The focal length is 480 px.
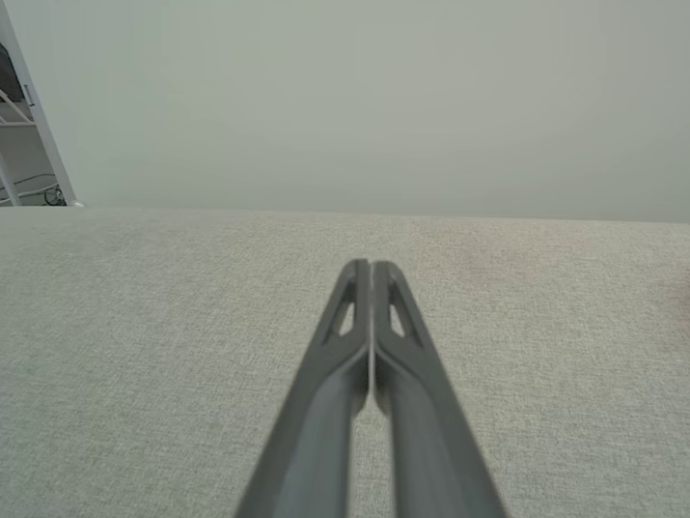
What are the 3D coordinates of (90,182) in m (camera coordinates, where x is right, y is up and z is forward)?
(-0.465, 0.140, 0.861)

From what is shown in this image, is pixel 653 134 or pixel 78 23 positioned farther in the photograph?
pixel 78 23

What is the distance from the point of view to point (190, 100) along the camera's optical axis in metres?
0.721

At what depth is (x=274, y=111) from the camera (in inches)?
27.51

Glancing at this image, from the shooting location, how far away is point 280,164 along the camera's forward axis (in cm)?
74.5

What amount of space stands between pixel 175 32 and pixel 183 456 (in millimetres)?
619

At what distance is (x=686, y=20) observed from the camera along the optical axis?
518 mm

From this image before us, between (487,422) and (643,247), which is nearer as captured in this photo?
(487,422)

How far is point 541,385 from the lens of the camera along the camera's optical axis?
0.892 feet

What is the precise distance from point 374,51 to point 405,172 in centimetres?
17.8

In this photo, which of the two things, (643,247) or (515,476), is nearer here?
(515,476)

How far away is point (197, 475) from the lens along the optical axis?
0.243 metres

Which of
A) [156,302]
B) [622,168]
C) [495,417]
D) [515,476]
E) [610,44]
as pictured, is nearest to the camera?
[515,476]

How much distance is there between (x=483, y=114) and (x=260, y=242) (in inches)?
14.70

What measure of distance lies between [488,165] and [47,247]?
54.9 cm

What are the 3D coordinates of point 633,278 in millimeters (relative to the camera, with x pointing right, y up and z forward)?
(219, -15, 355)

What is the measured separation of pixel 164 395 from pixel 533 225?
0.351 meters

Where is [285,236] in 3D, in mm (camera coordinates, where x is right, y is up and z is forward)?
(-57, 21, 449)

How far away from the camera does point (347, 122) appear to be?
68.0cm

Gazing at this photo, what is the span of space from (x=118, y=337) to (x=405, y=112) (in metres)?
0.478

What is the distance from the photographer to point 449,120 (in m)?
0.645

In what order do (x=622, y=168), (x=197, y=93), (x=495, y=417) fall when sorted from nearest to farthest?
(x=495, y=417) < (x=622, y=168) < (x=197, y=93)

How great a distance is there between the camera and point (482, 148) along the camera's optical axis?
65.6 centimetres
